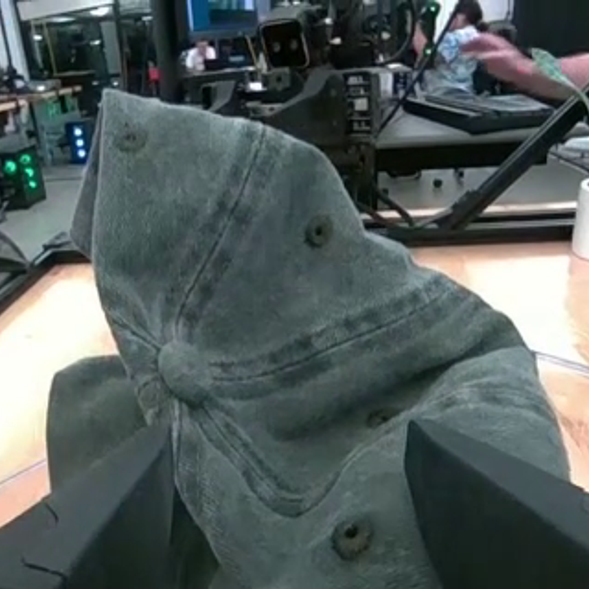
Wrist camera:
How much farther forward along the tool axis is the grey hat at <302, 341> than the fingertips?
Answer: 2.2 inches along the approach axis.
